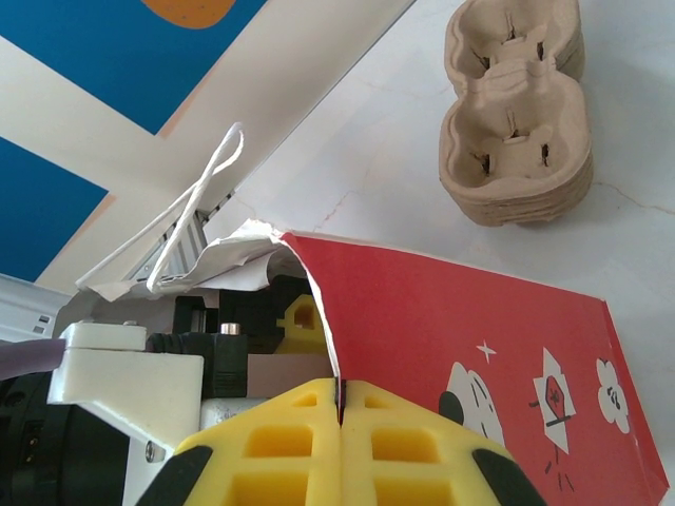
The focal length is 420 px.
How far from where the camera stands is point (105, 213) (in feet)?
2.299

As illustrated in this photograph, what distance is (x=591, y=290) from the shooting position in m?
0.319

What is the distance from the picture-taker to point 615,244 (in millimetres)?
321

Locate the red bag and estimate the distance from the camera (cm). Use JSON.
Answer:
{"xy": [475, 327], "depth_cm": 13.9}

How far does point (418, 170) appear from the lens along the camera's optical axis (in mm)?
469

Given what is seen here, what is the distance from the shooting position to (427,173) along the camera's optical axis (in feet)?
1.508

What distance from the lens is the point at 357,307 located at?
10.7 centimetres

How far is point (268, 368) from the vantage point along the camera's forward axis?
0.104 metres

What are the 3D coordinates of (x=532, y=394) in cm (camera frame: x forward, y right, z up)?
(15.0, 7.2, -5.2)

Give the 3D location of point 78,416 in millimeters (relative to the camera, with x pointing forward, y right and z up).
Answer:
(137, -86, -55)

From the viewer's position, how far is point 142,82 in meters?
0.595

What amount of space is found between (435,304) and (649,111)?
344 millimetres

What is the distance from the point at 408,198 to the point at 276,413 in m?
0.408

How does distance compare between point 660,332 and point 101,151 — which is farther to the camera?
point 101,151

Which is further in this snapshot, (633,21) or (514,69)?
(633,21)

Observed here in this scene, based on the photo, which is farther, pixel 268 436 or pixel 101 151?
pixel 101 151

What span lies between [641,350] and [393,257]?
0.856ft

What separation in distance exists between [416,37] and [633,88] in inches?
11.62
